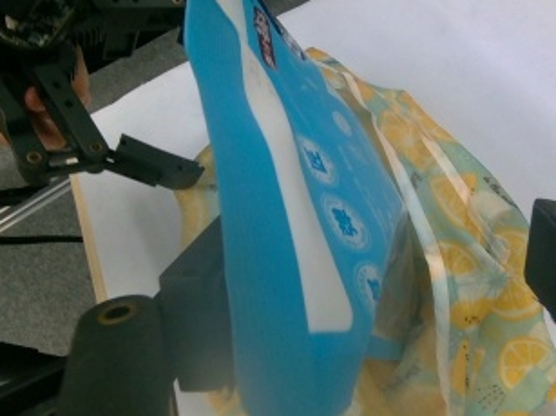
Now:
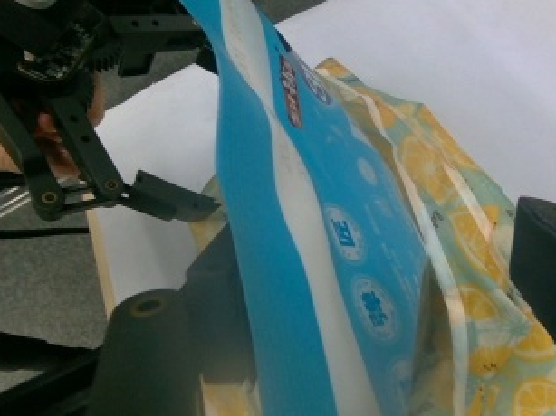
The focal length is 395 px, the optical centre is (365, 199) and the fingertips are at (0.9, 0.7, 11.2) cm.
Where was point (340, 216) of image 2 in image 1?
[312, 147]
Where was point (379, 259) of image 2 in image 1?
[352, 187]
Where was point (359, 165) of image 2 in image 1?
[334, 116]
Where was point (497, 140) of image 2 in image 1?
[476, 122]
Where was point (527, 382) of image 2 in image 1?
[511, 341]
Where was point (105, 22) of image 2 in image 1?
out of view
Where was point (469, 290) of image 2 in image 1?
[449, 246]
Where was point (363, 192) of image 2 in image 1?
[337, 137]
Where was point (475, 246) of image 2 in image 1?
[454, 208]
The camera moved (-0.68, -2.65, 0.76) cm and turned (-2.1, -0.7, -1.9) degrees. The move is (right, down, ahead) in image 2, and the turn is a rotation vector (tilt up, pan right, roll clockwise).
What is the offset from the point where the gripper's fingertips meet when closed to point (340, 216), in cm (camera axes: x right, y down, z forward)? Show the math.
In image 1: (312, 147)
Lens distortion: small
With the camera's turn undone = (312, 147) rotated by (2.1, 0.7, 1.9) degrees = (319, 131)
Disparity in y = 131 - 216 = -85 px
Pixels from centre = 131 - 199 = -68 px
Depth = (focal length × move down - pixels from centre × move ahead) / disparity = (395 × (-2.65) - (-68) × 0.76) / (-85) = (-1046.75 - (-51.68)) / (-85) = -995.07 / (-85) = 11.7 cm
Right of the camera = (x - centre x) × depth / focal length = (340 - 365) × 11.7 / 395 = -0.7 cm
Down from the camera = (y - centre y) × depth / focal length = (216 - 199) × 11.7 / 395 = 0.5 cm
Offset = (right, down, depth) - fingertips = (-0.7, 0.5, 11.7) - (0.9, 0.7, 11.2) = (-1.6, -0.2, 0.5) cm
Between the fingers? yes
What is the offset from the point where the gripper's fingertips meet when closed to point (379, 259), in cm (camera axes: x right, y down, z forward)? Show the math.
In image 1: (352, 187)
Lens distortion: small
With the camera's turn undone = (352, 187) rotated by (2.1, 0.7, 1.9) degrees = (357, 172)
Disparity in y = 172 - 259 = -87 px
Pixels from centre = 172 - 199 = -27 px
Depth = (focal length × move down - pixels from centre × move ahead) / disparity = (395 × (-2.65) - (-27) × 0.76) / (-87) = (-1046.75 - (-20.52)) / (-87) = -1026.23 / (-87) = 11.8 cm
Right of the camera = (x - centre x) × depth / focal length = (379 - 365) × 11.8 / 395 = 0.4 cm
Down from the camera = (y - centre y) × depth / focal length = (259 - 199) × 11.8 / 395 = 1.8 cm
Offset = (right, down, depth) - fingertips = (0.4, 1.8, 11.8) - (0.9, 0.7, 11.2) = (-0.5, 1.1, 0.6) cm
Between the fingers? maybe
